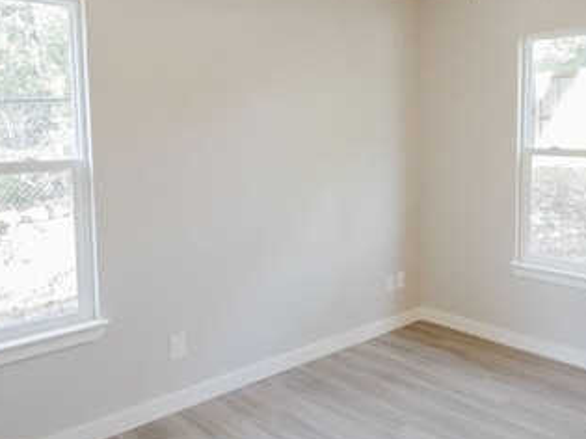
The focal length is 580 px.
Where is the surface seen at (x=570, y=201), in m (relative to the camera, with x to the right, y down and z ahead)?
(1.76, -0.11, 3.44)

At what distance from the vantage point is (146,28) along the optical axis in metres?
2.95

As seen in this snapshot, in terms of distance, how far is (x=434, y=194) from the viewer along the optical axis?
168 inches

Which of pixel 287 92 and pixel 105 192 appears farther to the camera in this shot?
pixel 287 92

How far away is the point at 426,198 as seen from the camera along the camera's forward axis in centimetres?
432

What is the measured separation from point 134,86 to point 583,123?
2.58 metres

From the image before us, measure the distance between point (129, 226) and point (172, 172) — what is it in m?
0.34

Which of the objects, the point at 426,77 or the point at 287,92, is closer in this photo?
the point at 287,92

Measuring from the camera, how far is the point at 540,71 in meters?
3.52

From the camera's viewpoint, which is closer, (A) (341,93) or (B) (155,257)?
(B) (155,257)

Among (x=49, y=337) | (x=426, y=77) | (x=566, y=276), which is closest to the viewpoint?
(x=49, y=337)

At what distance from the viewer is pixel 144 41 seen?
296 cm

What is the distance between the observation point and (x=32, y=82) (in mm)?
2795

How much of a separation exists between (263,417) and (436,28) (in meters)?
2.84

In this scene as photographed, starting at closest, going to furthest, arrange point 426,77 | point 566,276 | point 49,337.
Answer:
1. point 49,337
2. point 566,276
3. point 426,77

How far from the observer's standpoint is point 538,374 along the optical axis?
3382 millimetres

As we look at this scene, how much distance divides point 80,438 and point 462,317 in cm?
254

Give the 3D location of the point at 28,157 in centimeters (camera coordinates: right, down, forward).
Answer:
(-116, -29, 283)

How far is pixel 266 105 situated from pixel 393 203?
4.31ft

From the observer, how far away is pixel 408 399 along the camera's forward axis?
3.23 metres

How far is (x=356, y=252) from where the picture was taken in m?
4.03

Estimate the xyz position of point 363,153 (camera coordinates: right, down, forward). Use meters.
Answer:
(0.50, -0.46, 3.98)

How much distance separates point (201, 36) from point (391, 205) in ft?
6.03
